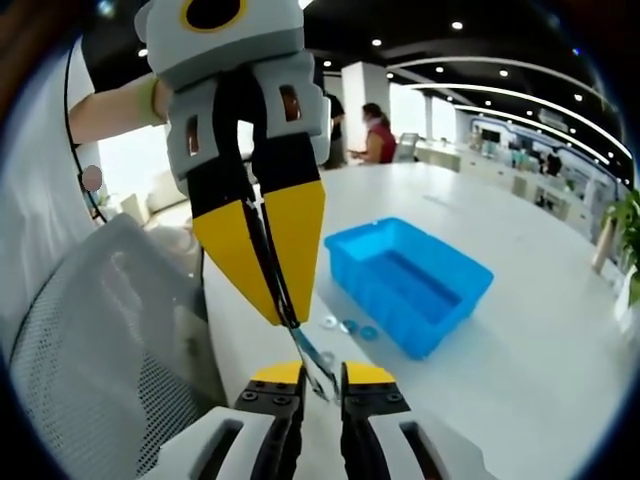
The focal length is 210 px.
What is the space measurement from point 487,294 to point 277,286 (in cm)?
27.8

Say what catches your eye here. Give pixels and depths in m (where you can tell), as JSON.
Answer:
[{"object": "blue container", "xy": [386, 300], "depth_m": 0.178}, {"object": "white table", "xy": [520, 380]}]

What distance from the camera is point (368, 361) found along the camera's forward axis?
171 mm

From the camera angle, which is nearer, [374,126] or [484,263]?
[484,263]

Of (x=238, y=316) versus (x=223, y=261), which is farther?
(x=238, y=316)

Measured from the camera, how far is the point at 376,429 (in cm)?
4.6

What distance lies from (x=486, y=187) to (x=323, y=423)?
1.015 m

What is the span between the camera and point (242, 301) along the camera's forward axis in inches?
9.45

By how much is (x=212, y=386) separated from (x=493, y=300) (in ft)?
1.121

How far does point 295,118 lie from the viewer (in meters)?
0.073

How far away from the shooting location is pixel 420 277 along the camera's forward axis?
0.833 ft

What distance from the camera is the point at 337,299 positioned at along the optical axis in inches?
9.37

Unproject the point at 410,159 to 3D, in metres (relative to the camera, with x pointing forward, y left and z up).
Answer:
(1.806, -0.866, 0.966)

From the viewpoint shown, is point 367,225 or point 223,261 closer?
point 223,261

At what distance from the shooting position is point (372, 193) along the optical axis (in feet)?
1.823

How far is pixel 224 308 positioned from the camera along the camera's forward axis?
23.0 centimetres

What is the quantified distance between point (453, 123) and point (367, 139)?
491.8cm

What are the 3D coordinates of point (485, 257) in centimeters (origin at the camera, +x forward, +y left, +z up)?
(28.4, -27.7, 0.0)
